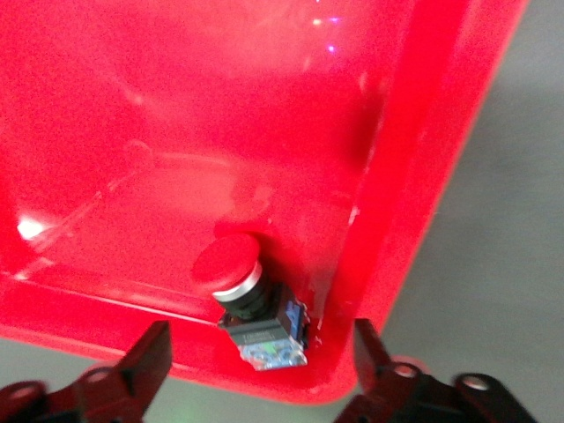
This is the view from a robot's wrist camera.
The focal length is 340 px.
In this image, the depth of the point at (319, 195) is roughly 6.4 inches.
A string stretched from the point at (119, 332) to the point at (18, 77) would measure 6.0 inches.
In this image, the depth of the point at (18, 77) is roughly 6.1 inches.
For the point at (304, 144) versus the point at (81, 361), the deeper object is the point at (81, 361).
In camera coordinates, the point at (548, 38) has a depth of 4.6 inches.
